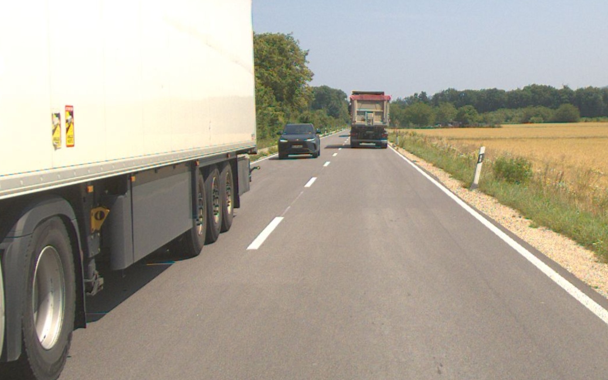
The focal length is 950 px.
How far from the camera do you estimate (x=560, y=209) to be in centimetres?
1572

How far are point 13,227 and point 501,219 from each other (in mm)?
11385

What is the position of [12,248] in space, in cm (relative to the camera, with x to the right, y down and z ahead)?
(-153, 29, 518)

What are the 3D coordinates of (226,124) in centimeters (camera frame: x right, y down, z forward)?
(-106, -86, 1299)

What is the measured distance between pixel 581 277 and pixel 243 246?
4580 millimetres

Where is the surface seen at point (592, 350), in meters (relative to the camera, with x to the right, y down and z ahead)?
(2.01, 1.07, 6.53)

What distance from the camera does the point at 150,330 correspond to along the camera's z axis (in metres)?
7.37

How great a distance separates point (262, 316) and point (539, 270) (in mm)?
3632

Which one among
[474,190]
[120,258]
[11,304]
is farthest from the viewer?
[474,190]

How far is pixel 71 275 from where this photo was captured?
6071 mm

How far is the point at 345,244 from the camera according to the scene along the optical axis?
486 inches

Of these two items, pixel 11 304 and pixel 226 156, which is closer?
pixel 11 304

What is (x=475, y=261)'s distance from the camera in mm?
10832

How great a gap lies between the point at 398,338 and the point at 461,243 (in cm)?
564

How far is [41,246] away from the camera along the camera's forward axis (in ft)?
18.4

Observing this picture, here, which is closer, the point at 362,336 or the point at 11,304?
the point at 11,304

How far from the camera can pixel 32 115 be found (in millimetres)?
5295

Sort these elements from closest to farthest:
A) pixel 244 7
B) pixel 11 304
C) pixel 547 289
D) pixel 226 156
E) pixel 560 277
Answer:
pixel 11 304, pixel 547 289, pixel 560 277, pixel 226 156, pixel 244 7

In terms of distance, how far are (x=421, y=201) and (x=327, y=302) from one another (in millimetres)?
11143

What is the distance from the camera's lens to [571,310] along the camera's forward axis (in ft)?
26.0

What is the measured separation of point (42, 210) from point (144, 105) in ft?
6.03

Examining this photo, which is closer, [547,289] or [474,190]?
[547,289]

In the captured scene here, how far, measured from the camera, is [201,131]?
1101 cm
